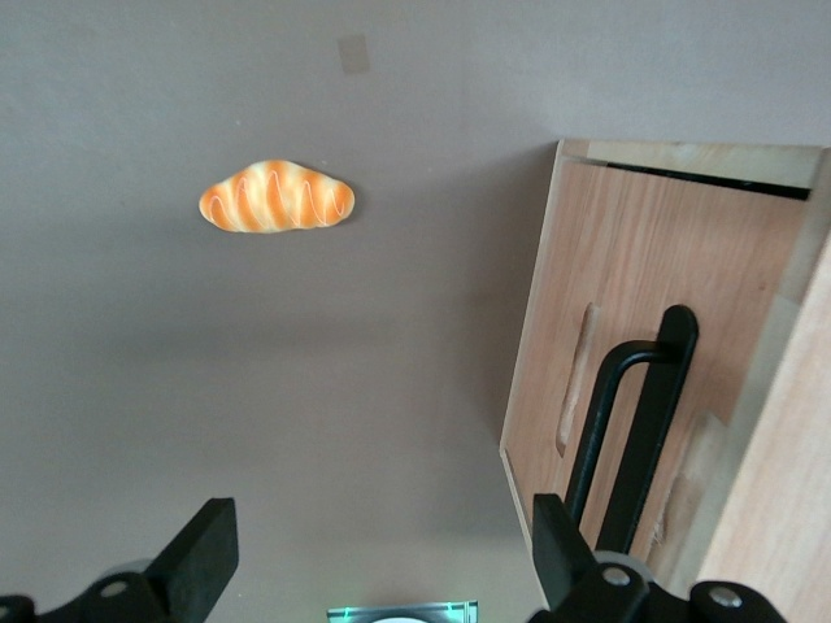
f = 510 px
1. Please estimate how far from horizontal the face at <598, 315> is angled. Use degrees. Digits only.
89
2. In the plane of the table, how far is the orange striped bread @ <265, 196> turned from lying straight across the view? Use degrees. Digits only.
0
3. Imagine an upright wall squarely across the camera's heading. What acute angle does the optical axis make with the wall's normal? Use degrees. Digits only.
71
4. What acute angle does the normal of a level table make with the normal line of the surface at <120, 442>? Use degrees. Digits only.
0
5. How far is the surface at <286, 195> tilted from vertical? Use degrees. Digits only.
79
